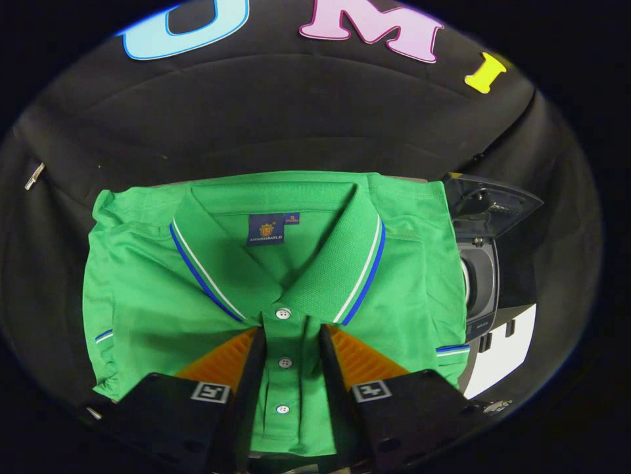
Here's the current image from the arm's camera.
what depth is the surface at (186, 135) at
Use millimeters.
Roughly 475 mm from the viewpoint.

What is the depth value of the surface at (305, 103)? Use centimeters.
Somewhere near 48.0 cm.

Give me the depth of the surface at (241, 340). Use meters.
0.111 m or so.

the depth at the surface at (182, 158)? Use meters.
I'd say 0.563 m.

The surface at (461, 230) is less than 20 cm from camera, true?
No

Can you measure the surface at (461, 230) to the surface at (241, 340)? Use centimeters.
I'd say 50.5 cm.

